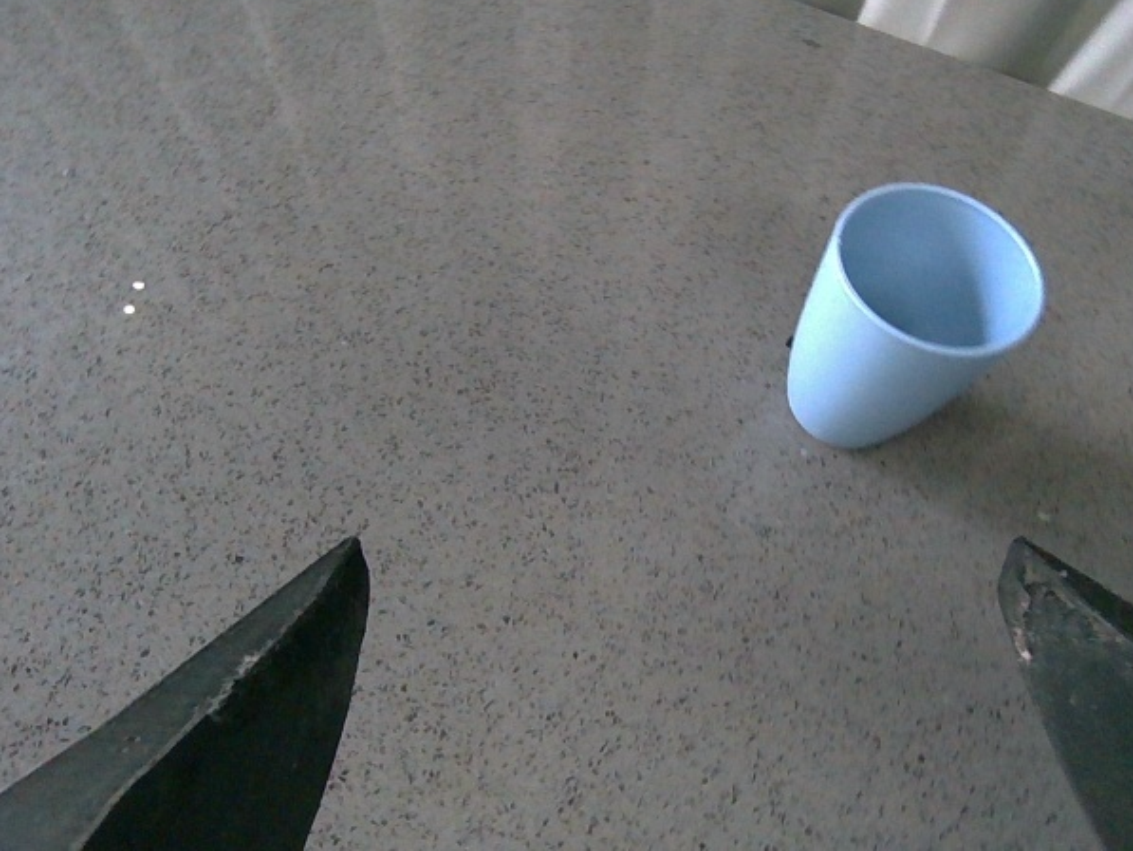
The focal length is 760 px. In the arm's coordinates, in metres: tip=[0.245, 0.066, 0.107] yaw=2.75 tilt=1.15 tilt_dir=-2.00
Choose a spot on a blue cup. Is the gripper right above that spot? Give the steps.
Blue cup: at (930, 289)
Where the gripper would land: (571, 800)
Offset right in the image ≈ 0.141 m
Offset up in the image ≈ 0.187 m
Image right, in the arm's axes = (cos(yaw), sin(yaw)) = (cos(2.75), sin(2.75)) = (-0.924, 0.382)
Image up, in the arm's axes = (-sin(yaw), cos(yaw)) = (-0.382, -0.924)
Move = offset right × image right + offset up × image up = 0.141 × (-0.924, 0.382) + 0.187 × (-0.382, -0.924) = (-0.202, -0.119) m
Target = tip + move = (0.245, 0.066) + (-0.202, -0.119) = (0.043, -0.053) m
Distance to move = √((-0.202)² + (-0.119)²) = 0.234 m
Lined up (within 0.02 m)? 0.234 ≥ 0.02, so no
